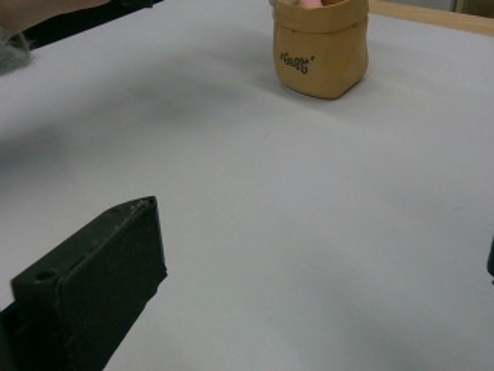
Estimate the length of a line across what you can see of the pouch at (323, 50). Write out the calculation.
True size: about 7.8 cm
Opposite edges: (274, 50), (366, 50)
Apparent size = 366 - 274 = 92 px
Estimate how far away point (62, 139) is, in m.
0.303
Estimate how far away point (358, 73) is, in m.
0.289
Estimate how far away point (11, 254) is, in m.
0.213
